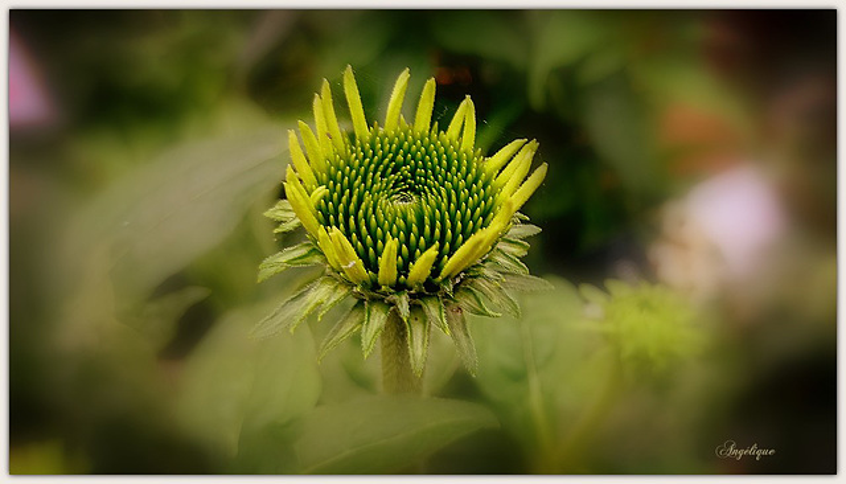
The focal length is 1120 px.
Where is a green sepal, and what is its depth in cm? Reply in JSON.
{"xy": [296, 308], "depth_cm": 18.8}
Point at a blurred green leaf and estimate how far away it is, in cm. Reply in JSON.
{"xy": [175, 208], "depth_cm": 21.5}
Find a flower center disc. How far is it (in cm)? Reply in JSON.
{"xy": [406, 195], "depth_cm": 17.9}
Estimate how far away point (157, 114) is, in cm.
21.9
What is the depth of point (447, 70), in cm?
21.7
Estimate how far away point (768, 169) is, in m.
0.222
